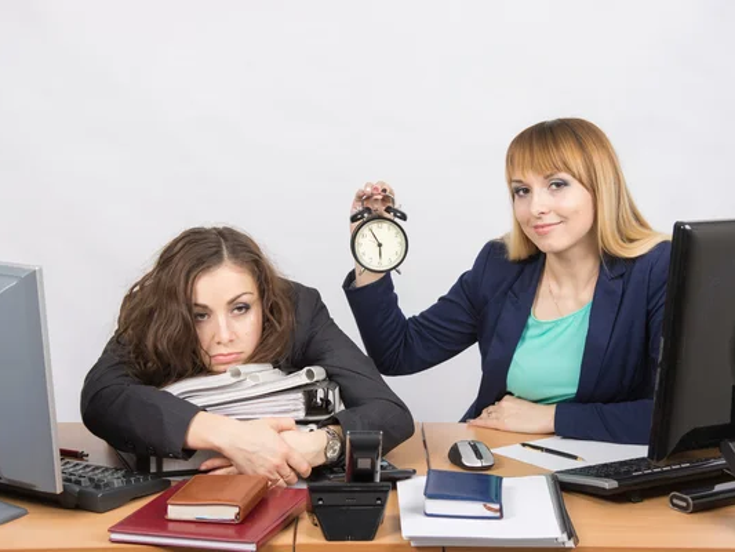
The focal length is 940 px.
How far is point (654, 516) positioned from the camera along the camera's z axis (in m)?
1.82

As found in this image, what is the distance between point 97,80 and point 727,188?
2.81 m

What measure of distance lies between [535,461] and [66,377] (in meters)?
2.70

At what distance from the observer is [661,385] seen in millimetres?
1670

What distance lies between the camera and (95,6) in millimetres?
3993

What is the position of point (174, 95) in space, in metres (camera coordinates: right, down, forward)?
(-0.83, -0.78, 4.04)

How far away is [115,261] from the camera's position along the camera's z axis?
411 cm

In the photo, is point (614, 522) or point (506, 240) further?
point (506, 240)

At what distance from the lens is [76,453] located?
2251 millimetres

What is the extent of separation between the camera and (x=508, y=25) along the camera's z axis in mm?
4067

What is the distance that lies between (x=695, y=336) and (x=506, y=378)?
3.86 ft

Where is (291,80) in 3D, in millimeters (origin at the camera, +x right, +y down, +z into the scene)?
(-329, -846, 4054)

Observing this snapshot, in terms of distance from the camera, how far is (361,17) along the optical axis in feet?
13.3

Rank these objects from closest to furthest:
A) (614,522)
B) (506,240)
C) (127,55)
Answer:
(614,522), (506,240), (127,55)

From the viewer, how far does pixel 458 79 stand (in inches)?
161

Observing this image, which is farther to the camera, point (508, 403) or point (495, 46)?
point (495, 46)

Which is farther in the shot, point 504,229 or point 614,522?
point 504,229

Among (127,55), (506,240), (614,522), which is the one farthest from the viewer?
(127,55)

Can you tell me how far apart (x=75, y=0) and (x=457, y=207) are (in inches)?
73.4

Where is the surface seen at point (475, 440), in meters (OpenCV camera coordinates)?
(0.26, 0.40, 2.30)

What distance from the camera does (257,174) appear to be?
13.4 feet

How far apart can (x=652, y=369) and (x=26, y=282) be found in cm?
174

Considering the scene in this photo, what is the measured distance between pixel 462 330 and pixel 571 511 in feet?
3.95
